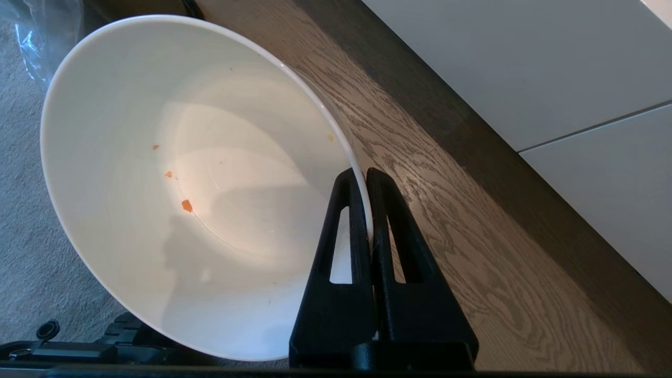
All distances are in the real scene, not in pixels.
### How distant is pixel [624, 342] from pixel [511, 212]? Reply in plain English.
Around 32.5 cm, point to point.

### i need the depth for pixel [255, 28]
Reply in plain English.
About 68.4 cm from the camera.

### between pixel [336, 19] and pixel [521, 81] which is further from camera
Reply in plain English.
Probably pixel [336, 19].

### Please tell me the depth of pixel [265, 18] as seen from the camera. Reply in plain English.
Approximately 68.5 cm.

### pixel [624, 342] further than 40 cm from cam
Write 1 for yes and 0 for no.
1

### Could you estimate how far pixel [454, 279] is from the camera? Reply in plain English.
64.4 cm from the camera.

